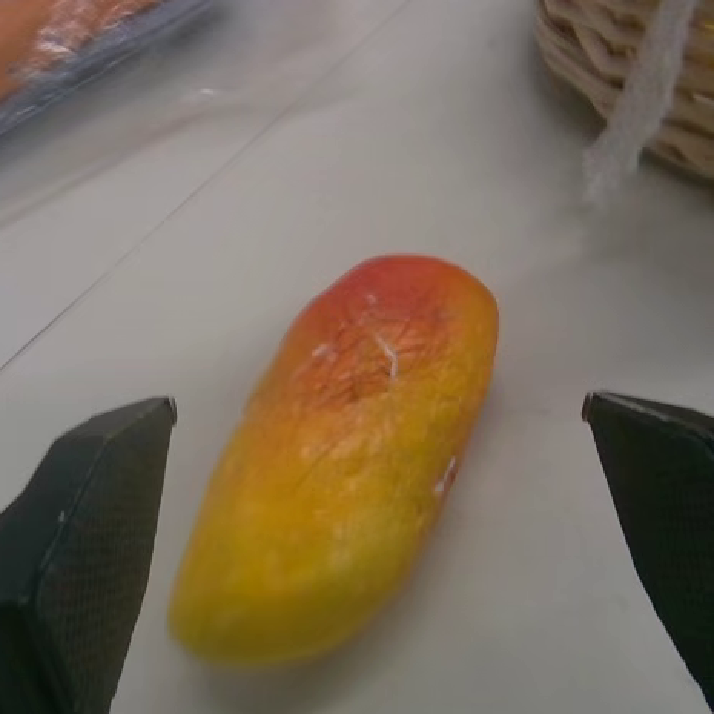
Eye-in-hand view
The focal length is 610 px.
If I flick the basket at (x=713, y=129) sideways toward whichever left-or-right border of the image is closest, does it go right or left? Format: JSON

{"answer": "right"}

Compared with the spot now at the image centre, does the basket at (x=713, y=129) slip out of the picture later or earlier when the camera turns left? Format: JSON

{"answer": "earlier"}

